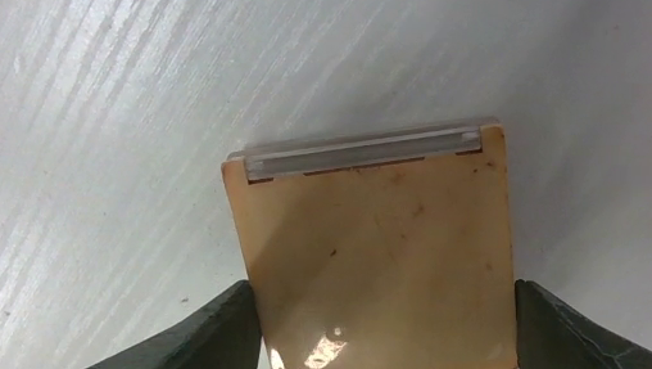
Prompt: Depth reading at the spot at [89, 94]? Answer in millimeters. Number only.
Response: 146

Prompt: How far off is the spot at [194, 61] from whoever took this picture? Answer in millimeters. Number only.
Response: 140

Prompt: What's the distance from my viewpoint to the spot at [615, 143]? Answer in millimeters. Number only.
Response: 138

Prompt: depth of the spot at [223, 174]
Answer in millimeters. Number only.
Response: 135

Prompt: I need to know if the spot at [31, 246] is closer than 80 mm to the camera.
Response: No.

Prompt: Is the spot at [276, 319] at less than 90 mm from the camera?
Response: No.

